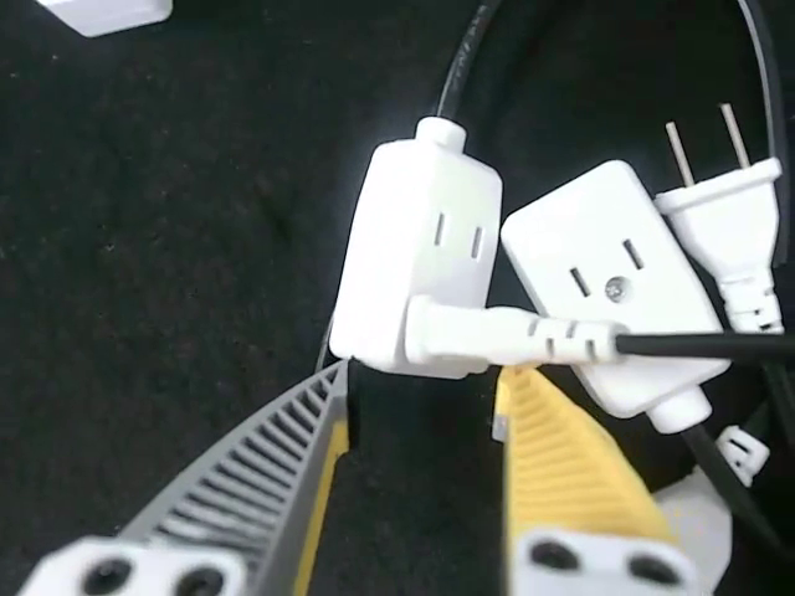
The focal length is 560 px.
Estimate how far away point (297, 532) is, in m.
0.087
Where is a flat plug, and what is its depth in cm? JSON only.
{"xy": [497, 333], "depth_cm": 10.8}
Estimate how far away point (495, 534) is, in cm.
13.8
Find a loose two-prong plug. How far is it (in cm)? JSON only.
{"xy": [727, 229], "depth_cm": 12.6}
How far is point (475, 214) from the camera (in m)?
0.129
